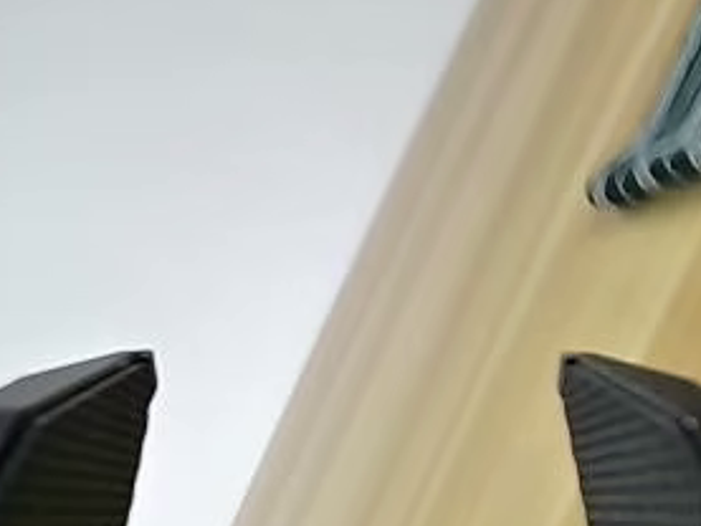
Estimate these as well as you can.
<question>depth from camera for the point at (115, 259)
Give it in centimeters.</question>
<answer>About 65 centimeters.</answer>
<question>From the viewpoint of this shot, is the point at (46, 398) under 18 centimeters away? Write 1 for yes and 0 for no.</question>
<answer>1</answer>
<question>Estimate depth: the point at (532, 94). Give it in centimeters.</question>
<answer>About 52 centimeters.</answer>
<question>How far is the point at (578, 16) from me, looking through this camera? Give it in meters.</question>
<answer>About 0.49 meters.</answer>
